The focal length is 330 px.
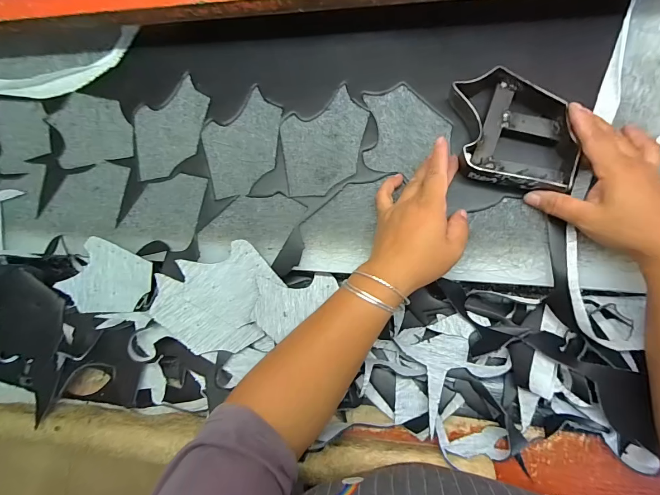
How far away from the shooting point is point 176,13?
382 mm

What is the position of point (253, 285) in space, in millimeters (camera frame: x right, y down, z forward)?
(-90, 45, 391)

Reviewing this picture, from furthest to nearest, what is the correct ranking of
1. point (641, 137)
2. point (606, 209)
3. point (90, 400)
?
point (90, 400)
point (641, 137)
point (606, 209)

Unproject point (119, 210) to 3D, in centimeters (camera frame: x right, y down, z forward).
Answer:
(-27.6, -4.9, 43.4)

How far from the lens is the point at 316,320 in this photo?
320 millimetres

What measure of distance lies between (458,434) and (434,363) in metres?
0.079

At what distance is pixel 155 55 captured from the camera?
44.0 cm

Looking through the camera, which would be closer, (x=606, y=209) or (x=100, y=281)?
(x=606, y=209)

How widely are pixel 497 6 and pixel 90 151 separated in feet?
1.761

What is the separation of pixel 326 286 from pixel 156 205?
0.244 meters

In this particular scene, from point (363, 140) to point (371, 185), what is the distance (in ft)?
0.180

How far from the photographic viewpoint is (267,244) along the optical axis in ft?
1.303

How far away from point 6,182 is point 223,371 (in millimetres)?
403

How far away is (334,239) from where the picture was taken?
389 millimetres

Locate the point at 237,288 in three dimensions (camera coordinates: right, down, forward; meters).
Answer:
(-0.111, 0.049, 0.398)

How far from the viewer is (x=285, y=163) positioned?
1.335 ft

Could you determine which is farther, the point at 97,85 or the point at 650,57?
the point at 97,85

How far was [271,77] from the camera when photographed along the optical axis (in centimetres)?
41.9

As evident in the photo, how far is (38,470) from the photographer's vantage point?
1.225m

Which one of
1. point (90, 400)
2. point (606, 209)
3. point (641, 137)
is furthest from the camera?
point (90, 400)

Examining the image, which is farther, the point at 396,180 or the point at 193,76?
the point at 193,76

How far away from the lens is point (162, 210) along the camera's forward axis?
16.67 inches

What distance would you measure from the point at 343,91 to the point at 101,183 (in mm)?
340
